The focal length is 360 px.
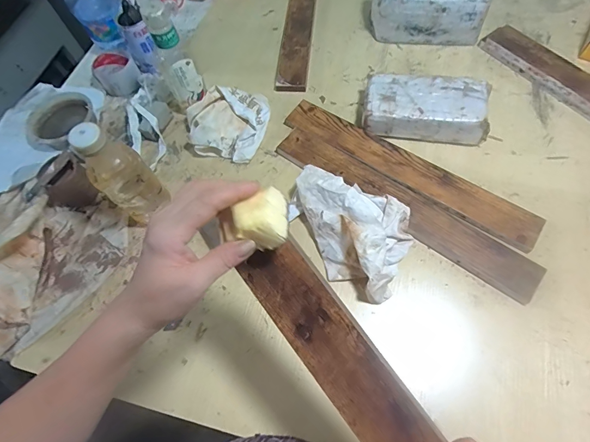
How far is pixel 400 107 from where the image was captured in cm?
62.2

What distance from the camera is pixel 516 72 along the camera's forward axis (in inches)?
27.69

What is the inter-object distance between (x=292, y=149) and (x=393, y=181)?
18.5 cm

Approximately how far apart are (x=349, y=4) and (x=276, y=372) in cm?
78.6

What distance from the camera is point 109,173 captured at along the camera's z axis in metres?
0.522

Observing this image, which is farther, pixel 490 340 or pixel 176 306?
pixel 490 340

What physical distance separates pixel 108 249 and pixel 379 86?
54.0cm

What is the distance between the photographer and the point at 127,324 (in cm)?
28.8

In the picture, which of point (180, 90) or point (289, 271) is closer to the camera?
point (289, 271)

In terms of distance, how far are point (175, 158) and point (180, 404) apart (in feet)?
1.369

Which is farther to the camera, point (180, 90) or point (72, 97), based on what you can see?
point (72, 97)

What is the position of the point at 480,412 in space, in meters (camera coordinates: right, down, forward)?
(0.245, 0.253, 0.471)

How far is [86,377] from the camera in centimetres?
30.4

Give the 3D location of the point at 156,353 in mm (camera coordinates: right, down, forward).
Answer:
(-201, 192, 537)

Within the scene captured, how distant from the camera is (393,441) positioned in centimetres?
31.1

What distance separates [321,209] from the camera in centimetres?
56.2

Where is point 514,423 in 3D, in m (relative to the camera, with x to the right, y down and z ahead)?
(0.278, 0.258, 0.453)

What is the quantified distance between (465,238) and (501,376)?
197 millimetres

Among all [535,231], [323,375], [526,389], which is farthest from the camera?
[535,231]

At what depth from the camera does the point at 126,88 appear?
2.508 ft

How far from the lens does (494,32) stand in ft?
2.371

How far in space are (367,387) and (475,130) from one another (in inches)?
18.76

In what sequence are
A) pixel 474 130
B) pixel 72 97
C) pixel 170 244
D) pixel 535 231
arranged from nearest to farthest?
pixel 170 244, pixel 535 231, pixel 474 130, pixel 72 97
